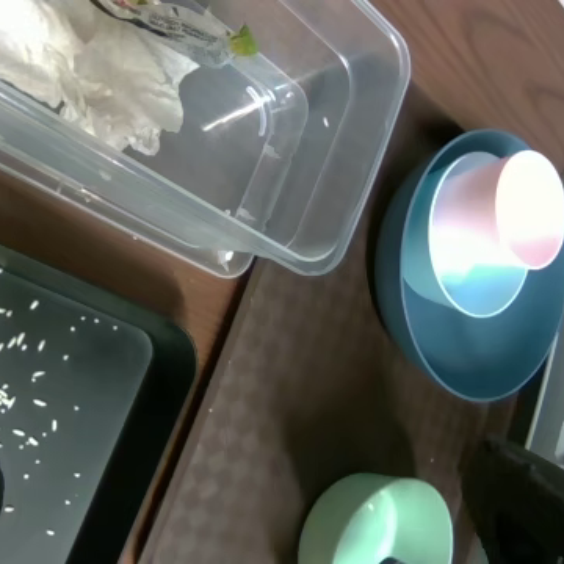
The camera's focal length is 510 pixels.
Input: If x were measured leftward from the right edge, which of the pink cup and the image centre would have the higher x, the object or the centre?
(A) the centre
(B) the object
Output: A
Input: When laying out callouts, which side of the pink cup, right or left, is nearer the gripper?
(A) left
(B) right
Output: A
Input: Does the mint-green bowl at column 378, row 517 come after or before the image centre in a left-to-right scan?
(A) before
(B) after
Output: B
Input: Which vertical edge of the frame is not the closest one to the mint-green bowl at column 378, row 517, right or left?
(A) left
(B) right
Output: A
